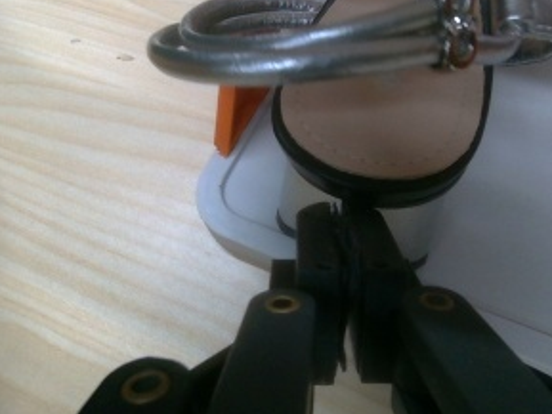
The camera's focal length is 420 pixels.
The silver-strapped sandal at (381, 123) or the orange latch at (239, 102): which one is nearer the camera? The silver-strapped sandal.
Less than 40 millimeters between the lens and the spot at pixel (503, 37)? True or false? False.
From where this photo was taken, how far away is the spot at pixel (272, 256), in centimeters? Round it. Approx. 14 centimeters.
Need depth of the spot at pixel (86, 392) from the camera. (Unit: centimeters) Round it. Approx. 14 centimeters.
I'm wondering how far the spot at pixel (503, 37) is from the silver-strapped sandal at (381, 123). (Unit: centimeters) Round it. Approx. 3 centimeters.
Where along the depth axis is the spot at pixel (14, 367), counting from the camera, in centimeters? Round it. Approx. 14 centimeters.
